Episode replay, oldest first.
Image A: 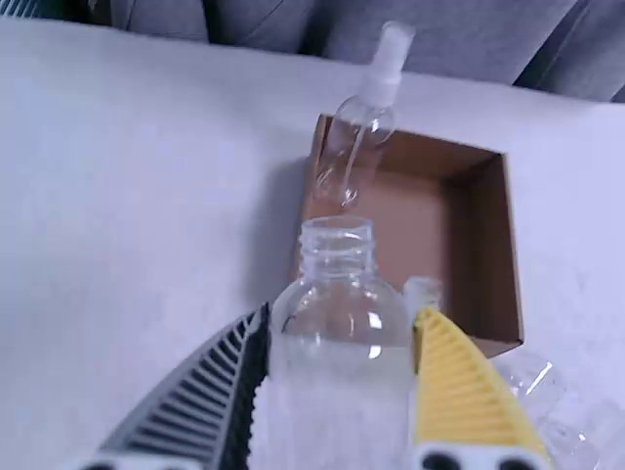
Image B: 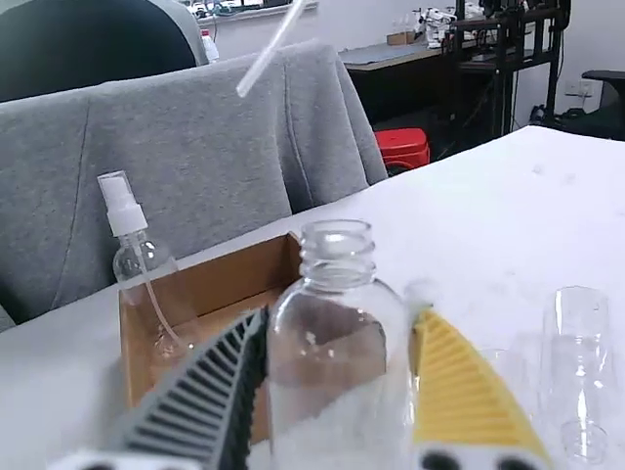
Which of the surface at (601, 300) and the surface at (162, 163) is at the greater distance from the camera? The surface at (162, 163)
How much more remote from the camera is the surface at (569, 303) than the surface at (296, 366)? About 25.6 centimetres
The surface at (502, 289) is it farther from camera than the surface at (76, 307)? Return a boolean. False
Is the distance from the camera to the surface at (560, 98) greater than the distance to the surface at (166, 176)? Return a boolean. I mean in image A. True
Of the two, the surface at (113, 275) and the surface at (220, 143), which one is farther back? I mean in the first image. The surface at (220, 143)
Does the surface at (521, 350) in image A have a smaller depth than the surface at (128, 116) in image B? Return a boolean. True
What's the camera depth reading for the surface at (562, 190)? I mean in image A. About 40.6 centimetres
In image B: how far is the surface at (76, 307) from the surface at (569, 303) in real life About 51.6 centimetres
